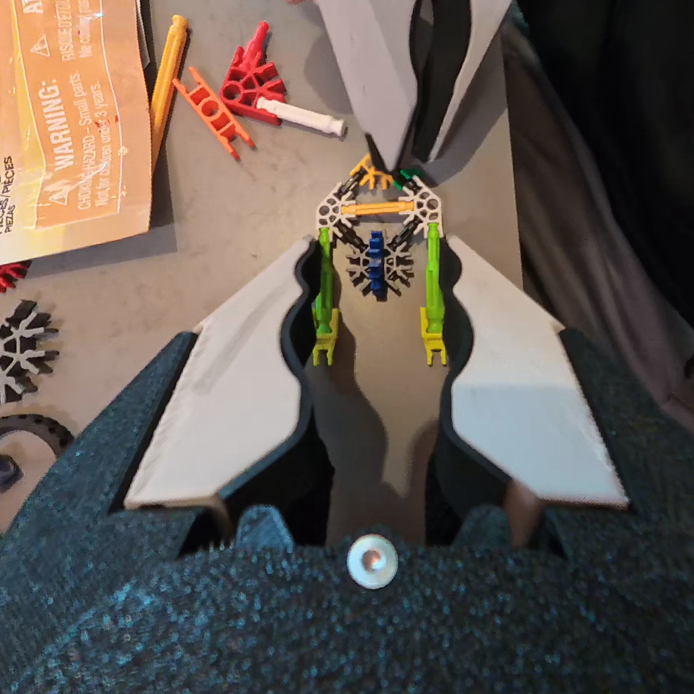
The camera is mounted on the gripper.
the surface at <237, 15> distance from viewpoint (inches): 6.1
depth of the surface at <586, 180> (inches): 7.9
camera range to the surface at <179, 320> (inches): 6.2
